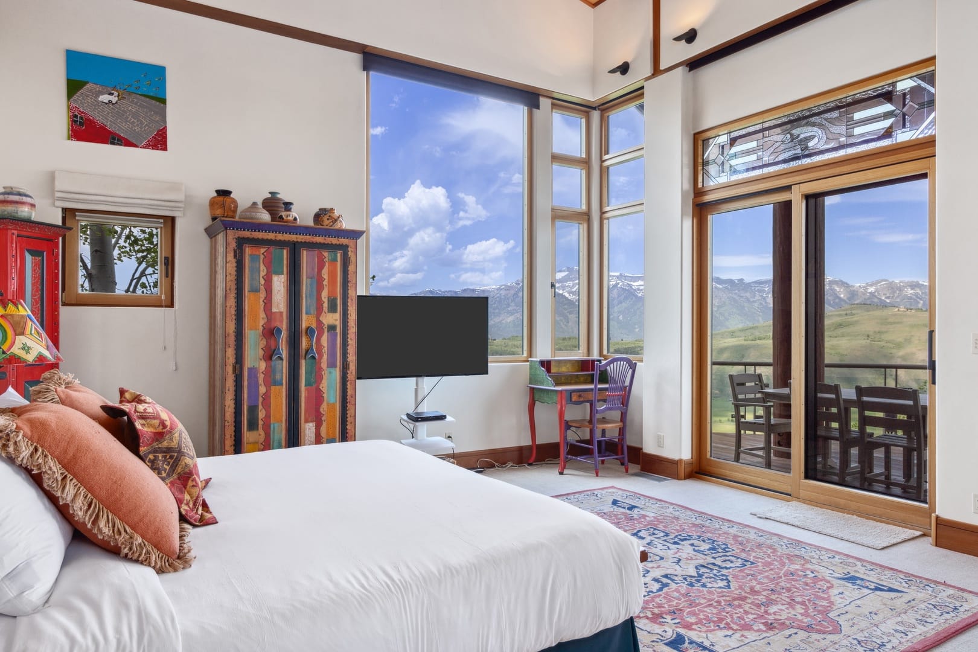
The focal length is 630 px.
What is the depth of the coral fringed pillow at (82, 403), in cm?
178.8
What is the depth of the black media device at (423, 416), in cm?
443.4
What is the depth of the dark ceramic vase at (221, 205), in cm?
387.7
